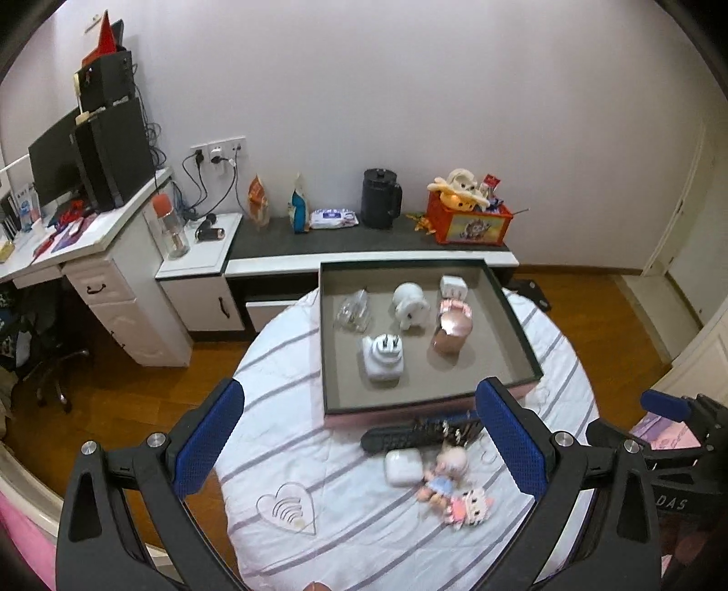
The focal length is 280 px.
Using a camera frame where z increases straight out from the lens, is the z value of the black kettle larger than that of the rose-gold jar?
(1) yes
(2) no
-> (1)
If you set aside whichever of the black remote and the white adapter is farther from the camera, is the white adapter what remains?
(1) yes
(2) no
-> (2)
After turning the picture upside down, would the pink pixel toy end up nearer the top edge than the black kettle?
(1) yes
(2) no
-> (1)
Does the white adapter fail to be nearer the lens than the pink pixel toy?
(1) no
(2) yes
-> (2)
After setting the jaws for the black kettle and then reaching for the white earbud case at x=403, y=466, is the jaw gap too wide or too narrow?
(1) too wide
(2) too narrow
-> (1)
